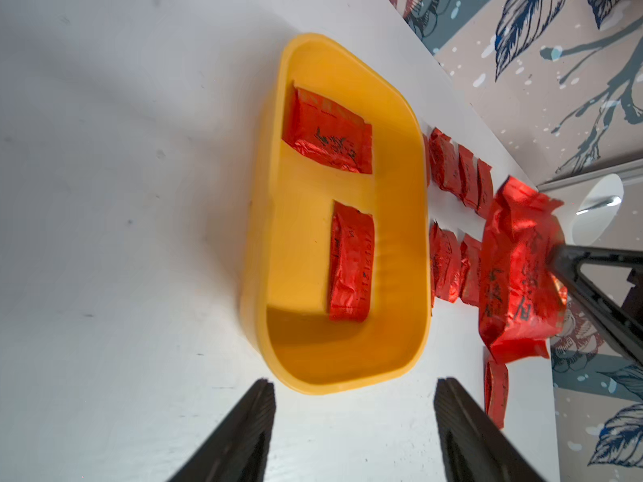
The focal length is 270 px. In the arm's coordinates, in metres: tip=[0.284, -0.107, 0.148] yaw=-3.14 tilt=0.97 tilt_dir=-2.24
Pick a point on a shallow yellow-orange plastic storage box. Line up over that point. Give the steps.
Shallow yellow-orange plastic storage box: pixel (298, 189)
Spot straight below the gripper: (267, 359)
Error right in the picture ≈ 0.046 m
Error up in the picture ≈ 0.123 m
Picture right, in the arm's axes = (cos(yaw), sin(yaw)) = (cos(-3.14), sin(-3.14)) = (-1.000, -0.002)
Picture up, in the arm's axes = (-sin(yaw), cos(yaw)) = (0.002, -1.000)
Move = error right · picture right + error up · picture up = 0.046 · (-1.000, -0.002) + 0.123 · (0.002, -1.000) = (-0.046, -0.123) m
New position = tip + move = (0.284, -0.107) + (-0.046, -0.123) = (0.238, -0.230) m
Length of the move = √((-0.046)² + (-0.123)²) = 0.131 m
Lined up already (within 0.02 m)? 0.131 ≥ 0.02, so no
